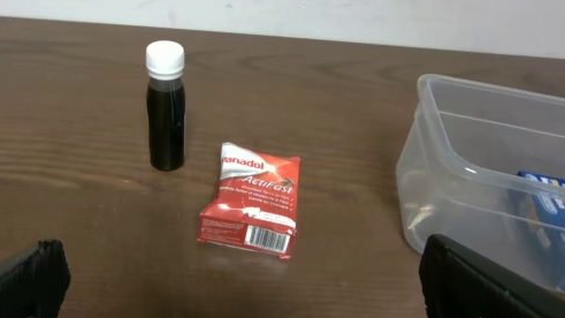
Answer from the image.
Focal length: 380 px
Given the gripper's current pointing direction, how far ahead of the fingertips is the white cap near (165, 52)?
8.4 in along the approach axis.
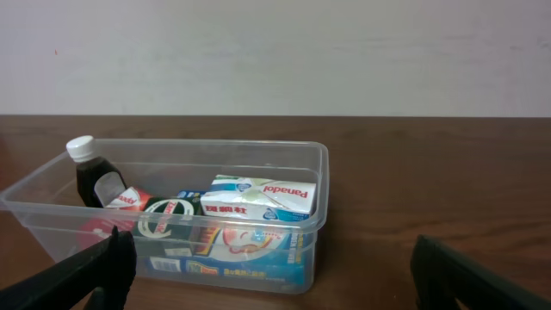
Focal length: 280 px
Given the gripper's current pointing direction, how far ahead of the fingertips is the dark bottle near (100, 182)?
8.6 in along the approach axis.
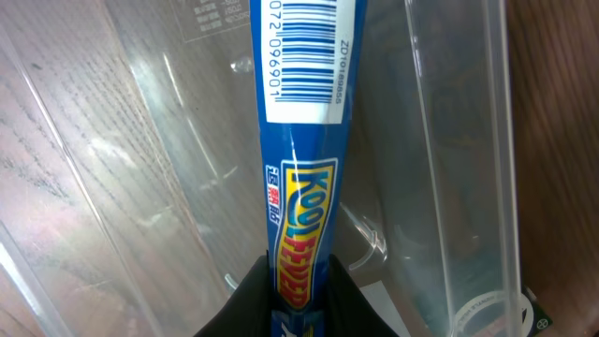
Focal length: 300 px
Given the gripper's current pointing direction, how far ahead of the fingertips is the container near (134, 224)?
3.0 in along the approach axis.
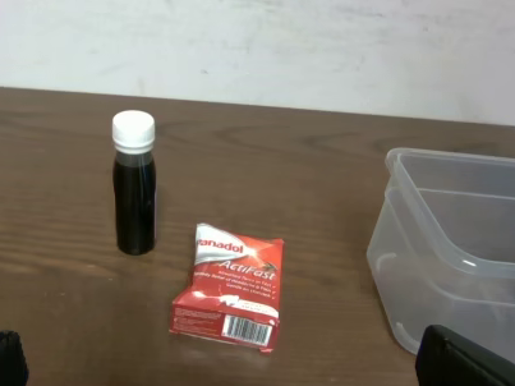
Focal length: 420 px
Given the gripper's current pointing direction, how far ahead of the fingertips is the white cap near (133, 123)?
8.4 in along the approach axis.
